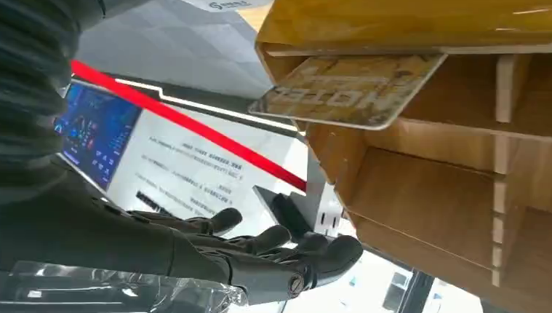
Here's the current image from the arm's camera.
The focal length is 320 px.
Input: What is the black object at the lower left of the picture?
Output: A robot hand
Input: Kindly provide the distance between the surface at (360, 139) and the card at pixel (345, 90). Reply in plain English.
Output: A straight line from the surface at (360, 139) to the card at pixel (345, 90) would be 0.135 meters long.
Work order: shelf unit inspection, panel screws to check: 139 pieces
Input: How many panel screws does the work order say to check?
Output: The work order says to check 139 panel screws.
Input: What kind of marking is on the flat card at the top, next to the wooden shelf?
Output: Letters
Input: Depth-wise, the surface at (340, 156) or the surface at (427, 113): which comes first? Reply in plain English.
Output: Of the surface at (340, 156) and the surface at (427, 113), the one in front from the camera's view is the surface at (427, 113).
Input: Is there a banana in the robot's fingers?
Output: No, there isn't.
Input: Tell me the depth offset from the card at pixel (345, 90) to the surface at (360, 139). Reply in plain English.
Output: Relative to the camera, the surface at (360, 139) is deeper than the card at pixel (345, 90) by 0.129 meters.
